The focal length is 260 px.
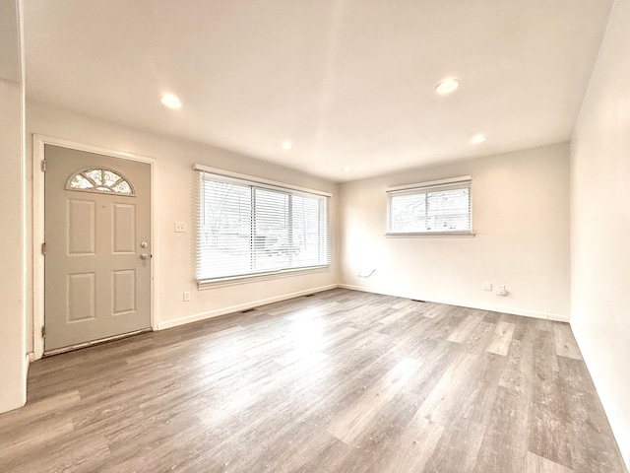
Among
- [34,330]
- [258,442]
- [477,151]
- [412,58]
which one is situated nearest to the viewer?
[258,442]

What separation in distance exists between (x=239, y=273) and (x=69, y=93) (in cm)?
265

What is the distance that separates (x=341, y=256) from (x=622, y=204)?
4614 mm

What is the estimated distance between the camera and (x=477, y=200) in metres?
4.00

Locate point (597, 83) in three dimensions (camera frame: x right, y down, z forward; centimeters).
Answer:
(201, -109, 183)

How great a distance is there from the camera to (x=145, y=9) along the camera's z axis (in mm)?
1419

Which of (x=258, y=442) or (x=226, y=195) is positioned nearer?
(x=258, y=442)

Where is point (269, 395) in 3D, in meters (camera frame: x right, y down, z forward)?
(-0.32, 1.13, 1.82)

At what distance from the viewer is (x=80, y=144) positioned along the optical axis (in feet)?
8.53

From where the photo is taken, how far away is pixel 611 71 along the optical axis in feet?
4.99

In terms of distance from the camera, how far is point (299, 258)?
4.94 metres

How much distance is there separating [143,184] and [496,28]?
11.4 ft

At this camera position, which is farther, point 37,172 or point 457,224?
point 457,224

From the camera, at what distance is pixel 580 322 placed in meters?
2.59

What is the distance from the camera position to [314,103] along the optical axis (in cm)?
240

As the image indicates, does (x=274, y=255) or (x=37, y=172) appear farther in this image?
(x=274, y=255)

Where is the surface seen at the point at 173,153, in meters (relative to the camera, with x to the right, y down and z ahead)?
(-1.78, -1.05, 3.26)

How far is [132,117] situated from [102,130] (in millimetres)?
373

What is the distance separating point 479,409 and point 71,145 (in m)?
4.13

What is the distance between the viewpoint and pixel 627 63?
50.5 inches

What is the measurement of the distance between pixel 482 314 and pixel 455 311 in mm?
346

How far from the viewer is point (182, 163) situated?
3.33 m

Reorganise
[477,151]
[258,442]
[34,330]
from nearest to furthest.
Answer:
[258,442], [34,330], [477,151]
